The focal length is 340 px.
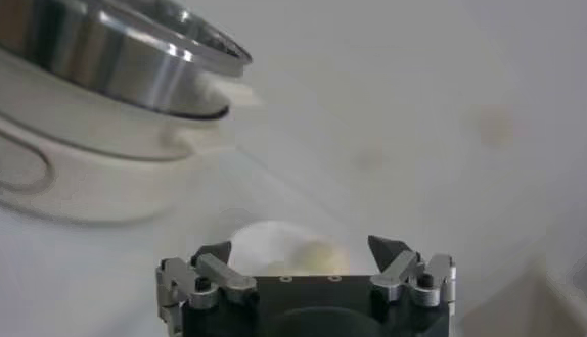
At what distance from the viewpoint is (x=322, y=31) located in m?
0.656

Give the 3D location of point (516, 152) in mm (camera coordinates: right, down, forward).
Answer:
(389, -28, 589)

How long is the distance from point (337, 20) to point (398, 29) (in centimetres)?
11.4

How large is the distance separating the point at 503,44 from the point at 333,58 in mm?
291

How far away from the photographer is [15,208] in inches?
11.81

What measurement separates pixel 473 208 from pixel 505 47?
28.5 centimetres

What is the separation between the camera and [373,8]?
627 mm

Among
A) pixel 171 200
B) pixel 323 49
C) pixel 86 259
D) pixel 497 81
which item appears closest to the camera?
pixel 86 259

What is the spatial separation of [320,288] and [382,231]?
54.3cm

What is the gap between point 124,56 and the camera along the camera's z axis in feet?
0.900

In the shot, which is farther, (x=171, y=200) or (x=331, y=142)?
(x=331, y=142)

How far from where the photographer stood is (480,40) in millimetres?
583

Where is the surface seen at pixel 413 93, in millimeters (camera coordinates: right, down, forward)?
(221, -139, 624)

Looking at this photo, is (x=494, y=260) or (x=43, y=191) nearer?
(x=43, y=191)

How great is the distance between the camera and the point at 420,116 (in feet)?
2.049

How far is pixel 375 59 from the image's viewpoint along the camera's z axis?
0.636 meters

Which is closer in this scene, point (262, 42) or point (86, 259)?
point (86, 259)

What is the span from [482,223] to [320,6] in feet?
1.666

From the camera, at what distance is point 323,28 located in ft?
2.148

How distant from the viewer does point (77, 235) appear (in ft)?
1.061

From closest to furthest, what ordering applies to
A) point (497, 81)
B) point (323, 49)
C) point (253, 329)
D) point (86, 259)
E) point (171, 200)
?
point (253, 329) < point (86, 259) < point (171, 200) < point (497, 81) < point (323, 49)

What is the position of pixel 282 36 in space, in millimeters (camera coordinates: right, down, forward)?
(-22, -267, 677)

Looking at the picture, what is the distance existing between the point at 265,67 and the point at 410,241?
1.482 ft
